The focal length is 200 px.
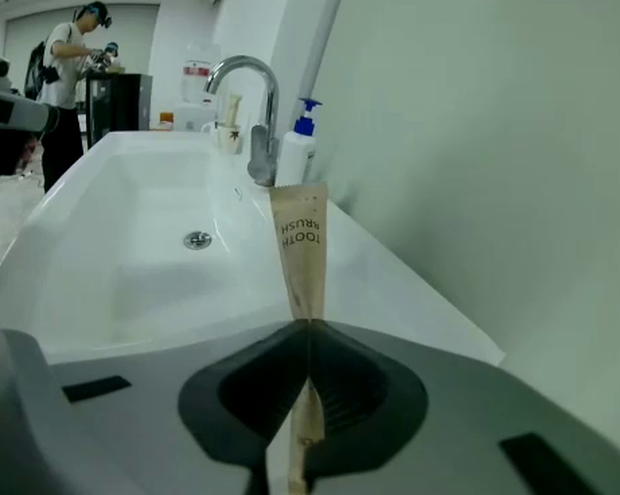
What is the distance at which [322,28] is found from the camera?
0.421 m

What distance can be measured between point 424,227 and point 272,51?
25.15 inches

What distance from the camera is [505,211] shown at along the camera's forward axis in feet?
0.763

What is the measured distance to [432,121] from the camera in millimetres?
291

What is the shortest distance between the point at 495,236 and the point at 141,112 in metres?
1.877

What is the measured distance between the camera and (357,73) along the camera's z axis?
39.4 centimetres

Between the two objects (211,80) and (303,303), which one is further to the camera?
(211,80)

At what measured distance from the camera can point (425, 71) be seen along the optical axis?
0.267 metres

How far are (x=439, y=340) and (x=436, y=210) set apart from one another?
22.6 centimetres

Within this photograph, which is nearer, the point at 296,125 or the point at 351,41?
the point at 296,125

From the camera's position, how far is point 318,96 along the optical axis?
0.529m

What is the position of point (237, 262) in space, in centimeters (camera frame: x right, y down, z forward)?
(-15.4, 3.5, 42.3)

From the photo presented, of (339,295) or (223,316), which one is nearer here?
(339,295)

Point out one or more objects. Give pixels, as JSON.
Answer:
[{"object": "flat tan toothbrush packet", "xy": [301, 248]}, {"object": "person", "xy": [66, 75]}]

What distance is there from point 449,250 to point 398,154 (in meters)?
0.214

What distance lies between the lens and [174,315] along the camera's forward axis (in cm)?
31.0

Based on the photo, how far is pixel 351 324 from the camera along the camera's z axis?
24.0 centimetres

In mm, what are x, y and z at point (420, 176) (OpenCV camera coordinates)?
(209, -129, 338)
